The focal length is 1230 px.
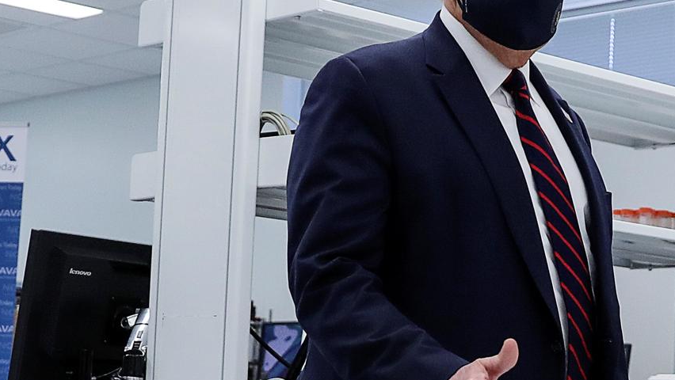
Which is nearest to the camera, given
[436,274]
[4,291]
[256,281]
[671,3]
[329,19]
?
[436,274]

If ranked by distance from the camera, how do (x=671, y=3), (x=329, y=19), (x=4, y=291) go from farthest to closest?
(x=671, y=3) → (x=4, y=291) → (x=329, y=19)

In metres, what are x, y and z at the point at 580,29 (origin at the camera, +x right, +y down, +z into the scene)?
(1.34, -0.89, 6.85)

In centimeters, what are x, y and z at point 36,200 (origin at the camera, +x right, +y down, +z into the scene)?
(-240, 8, 968)

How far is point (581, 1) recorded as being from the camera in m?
6.78

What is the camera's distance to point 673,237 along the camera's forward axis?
3170 millimetres

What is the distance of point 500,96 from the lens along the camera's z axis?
4.62ft

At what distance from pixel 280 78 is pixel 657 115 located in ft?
14.8

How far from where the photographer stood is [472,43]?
1434mm

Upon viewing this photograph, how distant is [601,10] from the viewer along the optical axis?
675 centimetres

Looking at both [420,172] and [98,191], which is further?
[98,191]

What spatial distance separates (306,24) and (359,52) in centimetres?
122

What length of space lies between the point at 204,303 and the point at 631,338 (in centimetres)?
411

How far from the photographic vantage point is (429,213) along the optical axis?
126 cm

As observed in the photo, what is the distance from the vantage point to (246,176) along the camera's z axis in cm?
249

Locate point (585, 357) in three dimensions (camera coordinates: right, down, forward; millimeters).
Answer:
(264, 178, 1318)

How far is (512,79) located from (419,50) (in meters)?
0.11

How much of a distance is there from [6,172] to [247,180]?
8.41 ft

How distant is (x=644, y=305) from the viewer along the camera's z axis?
20.3ft

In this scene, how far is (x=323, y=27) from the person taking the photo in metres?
2.59

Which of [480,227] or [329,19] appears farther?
[329,19]

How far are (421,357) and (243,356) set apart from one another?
1.39m

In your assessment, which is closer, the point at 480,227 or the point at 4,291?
the point at 480,227
